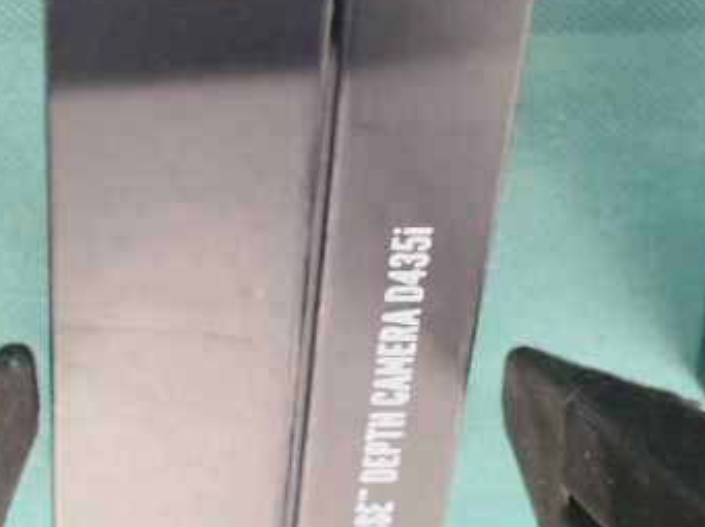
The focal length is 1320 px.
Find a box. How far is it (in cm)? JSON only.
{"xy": [290, 15], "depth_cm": 12.8}
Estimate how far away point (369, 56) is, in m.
0.13
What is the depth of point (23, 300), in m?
0.25
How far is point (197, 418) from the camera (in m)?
0.15
